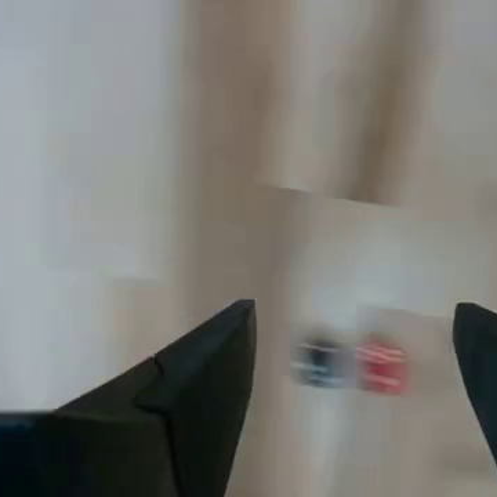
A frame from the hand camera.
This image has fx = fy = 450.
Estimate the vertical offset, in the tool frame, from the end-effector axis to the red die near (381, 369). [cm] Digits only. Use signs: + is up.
-5.3
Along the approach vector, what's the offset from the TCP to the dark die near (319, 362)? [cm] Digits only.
6.3
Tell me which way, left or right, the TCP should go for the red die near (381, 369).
right
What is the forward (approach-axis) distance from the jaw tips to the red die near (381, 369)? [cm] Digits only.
6.1
